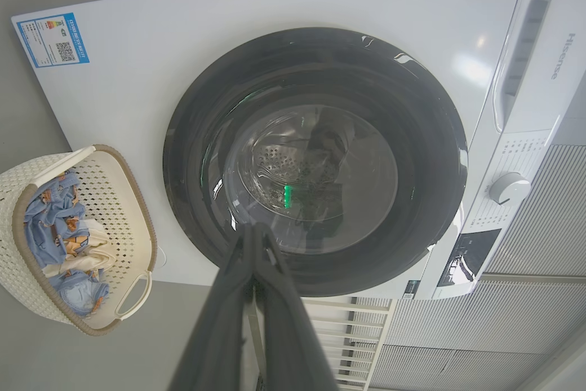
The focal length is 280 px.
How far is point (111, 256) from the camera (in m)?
0.52
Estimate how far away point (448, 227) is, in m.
0.45
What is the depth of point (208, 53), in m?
0.37
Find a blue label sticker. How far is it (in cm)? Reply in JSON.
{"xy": [49, 33], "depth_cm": 38.2}
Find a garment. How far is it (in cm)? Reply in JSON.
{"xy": [81, 290], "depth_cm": 45.5}
